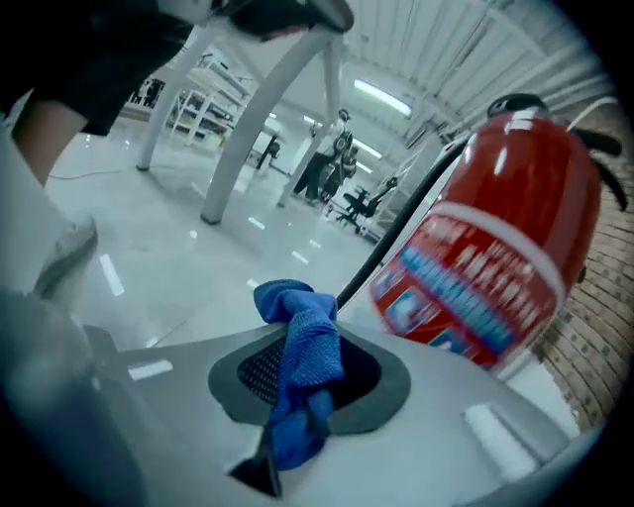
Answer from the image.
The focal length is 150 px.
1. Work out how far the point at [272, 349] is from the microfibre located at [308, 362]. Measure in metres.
0.022
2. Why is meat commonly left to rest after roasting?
Resting allows the juices to redistribute, so that the meat remains moist when it is carved.
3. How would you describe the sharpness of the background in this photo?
Somewhat soft and blurry.
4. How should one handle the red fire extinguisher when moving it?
Keep it upright and avoid squeezing the lever.
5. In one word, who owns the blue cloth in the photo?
Unknown.
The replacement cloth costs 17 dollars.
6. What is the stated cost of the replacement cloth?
The replacement cloth costs 17 dollars.
